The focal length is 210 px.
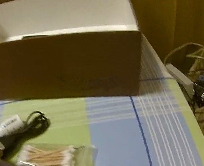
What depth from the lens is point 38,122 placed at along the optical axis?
30.8 centimetres

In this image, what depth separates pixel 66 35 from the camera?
0.277 meters

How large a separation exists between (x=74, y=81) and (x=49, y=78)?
40 mm

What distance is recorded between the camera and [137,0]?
74.1 cm

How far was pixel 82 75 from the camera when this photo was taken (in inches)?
12.76

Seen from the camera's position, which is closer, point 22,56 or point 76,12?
point 22,56

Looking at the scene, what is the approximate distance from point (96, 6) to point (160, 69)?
0.703 ft

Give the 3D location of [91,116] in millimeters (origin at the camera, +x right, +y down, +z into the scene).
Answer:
(-15, 51, 324)

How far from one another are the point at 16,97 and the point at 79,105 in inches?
4.52

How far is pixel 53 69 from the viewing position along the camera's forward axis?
31.6cm

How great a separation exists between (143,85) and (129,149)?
0.131 m

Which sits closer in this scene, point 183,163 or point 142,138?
point 183,163

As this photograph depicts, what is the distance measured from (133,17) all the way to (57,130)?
8.53 inches

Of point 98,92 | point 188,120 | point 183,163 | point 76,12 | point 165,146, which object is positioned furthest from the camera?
point 76,12

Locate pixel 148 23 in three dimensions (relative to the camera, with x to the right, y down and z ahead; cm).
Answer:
(18.7, -23.6, 81.0)

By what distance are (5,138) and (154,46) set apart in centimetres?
74.4

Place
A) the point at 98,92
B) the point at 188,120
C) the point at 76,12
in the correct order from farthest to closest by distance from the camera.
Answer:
the point at 76,12, the point at 98,92, the point at 188,120

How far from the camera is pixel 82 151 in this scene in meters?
0.275

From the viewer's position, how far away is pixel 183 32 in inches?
34.39

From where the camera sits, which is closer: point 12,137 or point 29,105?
point 12,137

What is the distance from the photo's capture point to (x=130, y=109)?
0.331m

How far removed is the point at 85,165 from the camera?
10.21 inches

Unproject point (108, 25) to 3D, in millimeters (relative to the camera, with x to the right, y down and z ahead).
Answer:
(22, -144, 525)
